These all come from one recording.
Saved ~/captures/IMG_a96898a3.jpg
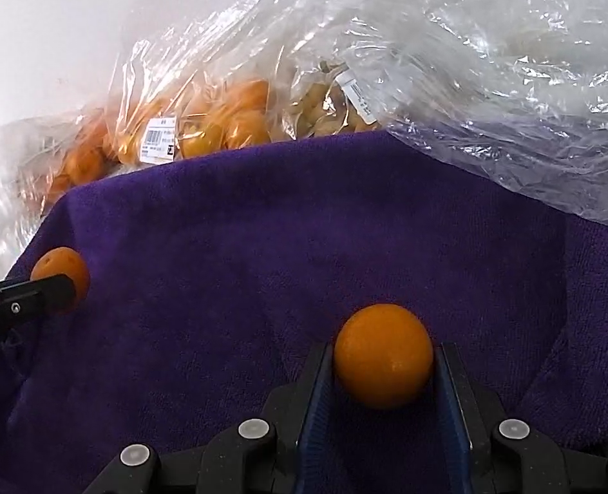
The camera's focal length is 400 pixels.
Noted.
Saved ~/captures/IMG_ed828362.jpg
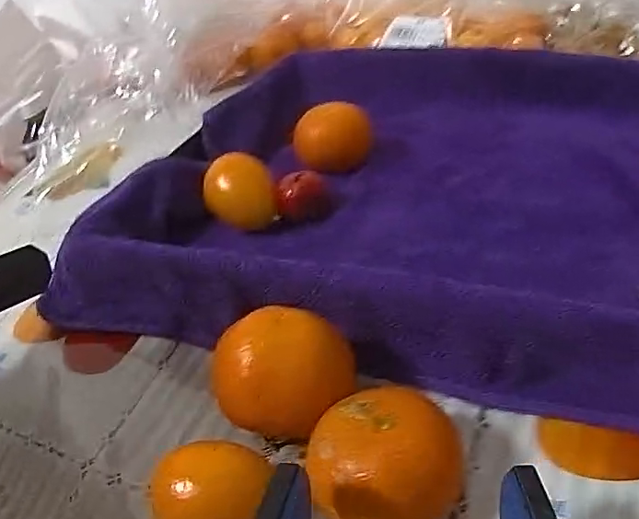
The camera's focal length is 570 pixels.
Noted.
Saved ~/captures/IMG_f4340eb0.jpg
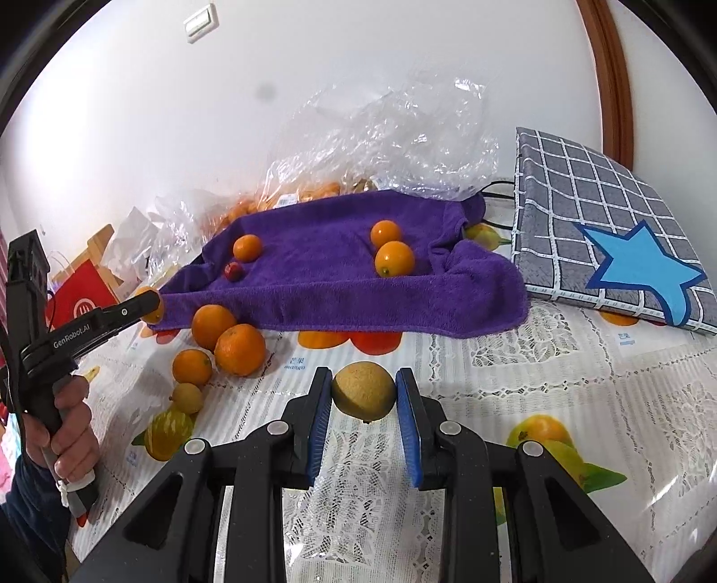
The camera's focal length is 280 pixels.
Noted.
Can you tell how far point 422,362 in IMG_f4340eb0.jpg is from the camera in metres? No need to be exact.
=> 0.17
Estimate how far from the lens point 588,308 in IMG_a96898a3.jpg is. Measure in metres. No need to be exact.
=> 0.09
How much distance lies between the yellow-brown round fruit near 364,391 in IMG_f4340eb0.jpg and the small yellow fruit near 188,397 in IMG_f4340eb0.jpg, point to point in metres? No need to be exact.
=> 0.15
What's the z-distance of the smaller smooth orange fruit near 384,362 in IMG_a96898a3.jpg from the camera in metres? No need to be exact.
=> 0.11
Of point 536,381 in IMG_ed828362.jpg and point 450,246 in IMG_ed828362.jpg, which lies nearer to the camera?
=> point 536,381 in IMG_ed828362.jpg
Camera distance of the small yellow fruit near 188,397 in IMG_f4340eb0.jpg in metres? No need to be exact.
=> 0.17
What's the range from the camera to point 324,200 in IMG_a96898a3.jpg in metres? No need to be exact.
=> 0.19
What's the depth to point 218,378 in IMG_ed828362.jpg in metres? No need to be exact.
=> 0.16
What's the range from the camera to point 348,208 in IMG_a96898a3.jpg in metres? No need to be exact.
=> 0.18
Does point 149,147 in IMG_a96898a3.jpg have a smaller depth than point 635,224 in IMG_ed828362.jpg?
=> no
